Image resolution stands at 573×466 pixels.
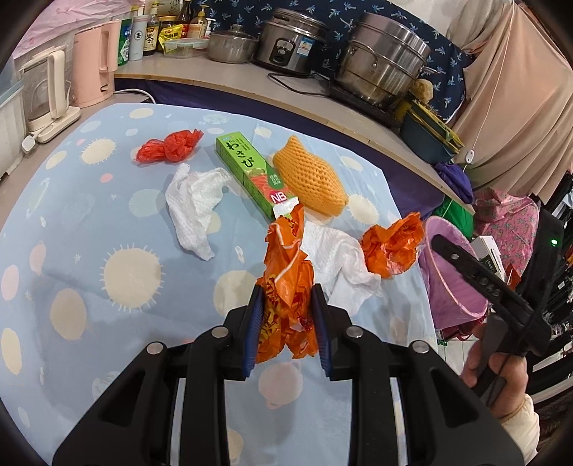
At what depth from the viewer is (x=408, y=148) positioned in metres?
0.61

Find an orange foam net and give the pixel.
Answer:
[311,179]

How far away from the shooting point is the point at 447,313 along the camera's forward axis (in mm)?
297

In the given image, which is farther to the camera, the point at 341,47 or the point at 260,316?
the point at 341,47

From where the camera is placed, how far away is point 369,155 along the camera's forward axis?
0.54 m

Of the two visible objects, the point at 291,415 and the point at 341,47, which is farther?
the point at 341,47

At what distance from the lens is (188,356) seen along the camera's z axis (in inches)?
2.55

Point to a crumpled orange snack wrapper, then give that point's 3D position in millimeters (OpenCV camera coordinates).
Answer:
(286,283), at (0, 24, 102)

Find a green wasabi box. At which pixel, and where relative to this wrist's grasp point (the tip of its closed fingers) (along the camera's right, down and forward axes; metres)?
[254,176], offset (-0.040, -0.104, 0.134)

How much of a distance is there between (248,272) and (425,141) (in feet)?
2.18

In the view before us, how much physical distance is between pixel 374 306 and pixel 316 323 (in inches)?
7.52

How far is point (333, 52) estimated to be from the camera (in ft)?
2.48

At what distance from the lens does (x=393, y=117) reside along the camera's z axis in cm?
62.6

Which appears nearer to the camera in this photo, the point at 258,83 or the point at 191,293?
the point at 191,293

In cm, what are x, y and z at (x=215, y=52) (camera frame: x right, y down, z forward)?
(-25.1, -63.3, 55.3)

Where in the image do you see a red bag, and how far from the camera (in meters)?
[168,151], 0.247 meters

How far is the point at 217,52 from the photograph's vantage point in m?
0.55

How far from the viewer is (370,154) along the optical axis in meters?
0.53

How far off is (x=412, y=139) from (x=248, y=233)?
0.65m

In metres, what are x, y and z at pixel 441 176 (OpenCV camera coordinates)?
(0.505, -0.185, 0.576)
